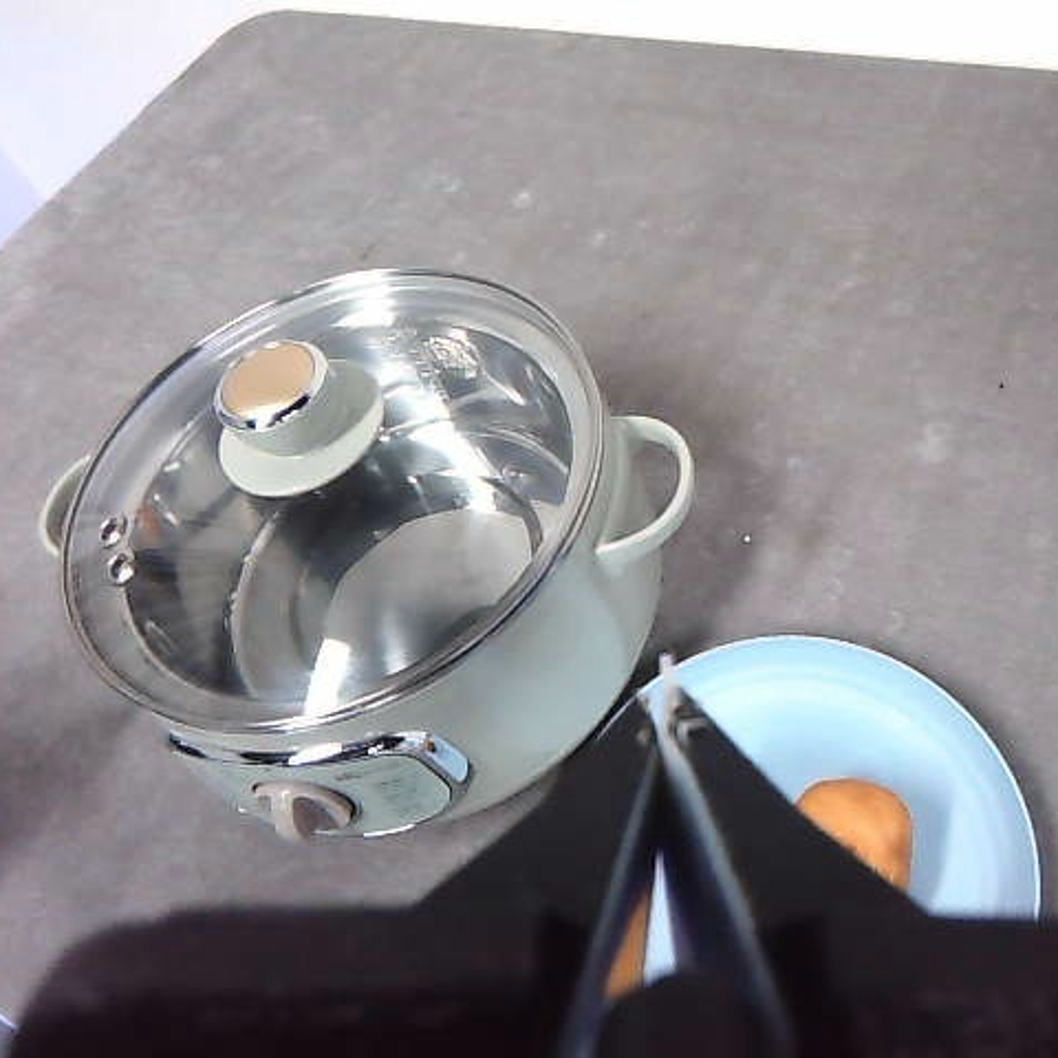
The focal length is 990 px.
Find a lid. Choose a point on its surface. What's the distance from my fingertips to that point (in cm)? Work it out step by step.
Where the fingertips would meet: pixel (662, 717), depth ~ 13.4 cm
Lid: pixel (360, 428), depth ~ 39.5 cm
Forward = object depth - fingertip depth = 39.5 - 13.4 = 26.1 cm
Right of the fingertips ~ -12.0 cm
Down from the fingertips ~ -6.5 cm
Total distance = sqrt(forward**2 + right**2 + down**2) = sqrt(26.1**2 + (-12.0)**2 + (-6.5)**2) = 29.5 cm
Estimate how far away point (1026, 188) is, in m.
0.64
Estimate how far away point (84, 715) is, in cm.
55.0
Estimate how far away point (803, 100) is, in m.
0.73
